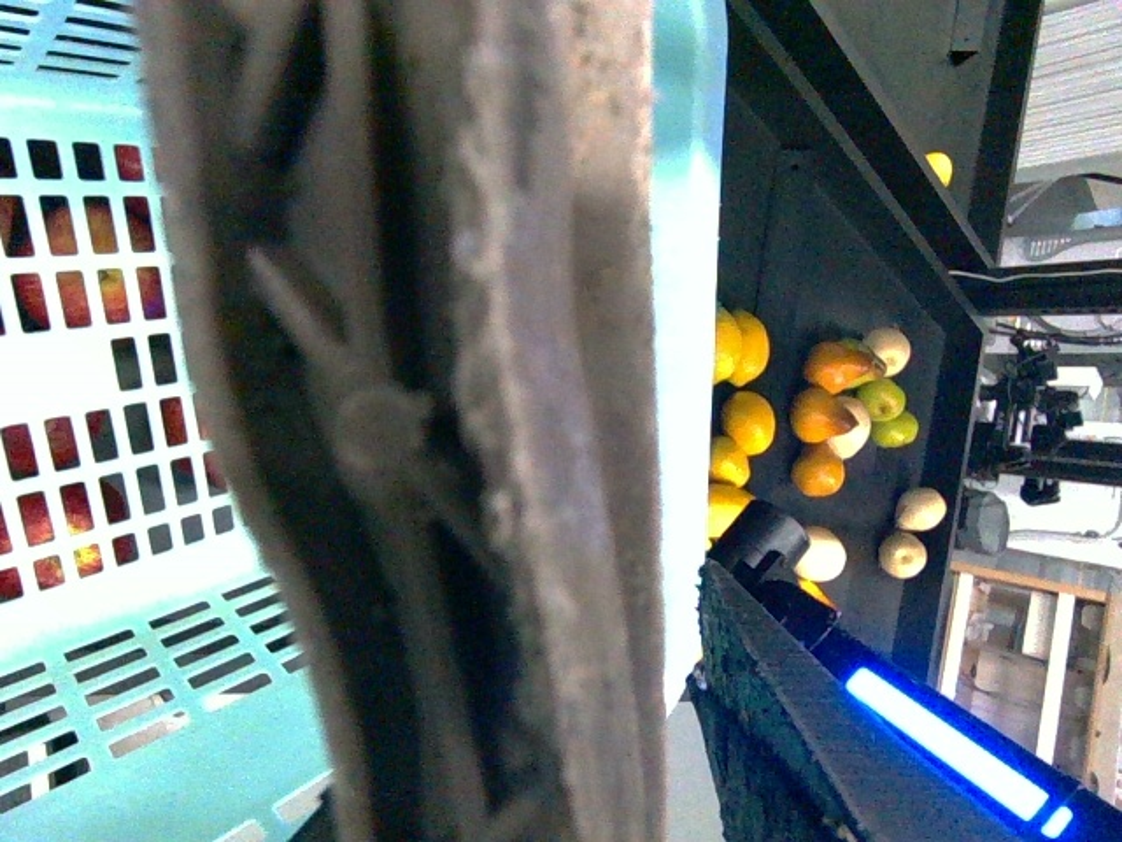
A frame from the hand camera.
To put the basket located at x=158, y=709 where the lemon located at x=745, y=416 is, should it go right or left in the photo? Right
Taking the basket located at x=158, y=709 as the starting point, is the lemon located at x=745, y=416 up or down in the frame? Up
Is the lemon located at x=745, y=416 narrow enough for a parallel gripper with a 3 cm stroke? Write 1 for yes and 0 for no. 0
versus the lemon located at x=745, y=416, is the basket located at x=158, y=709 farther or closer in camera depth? Closer
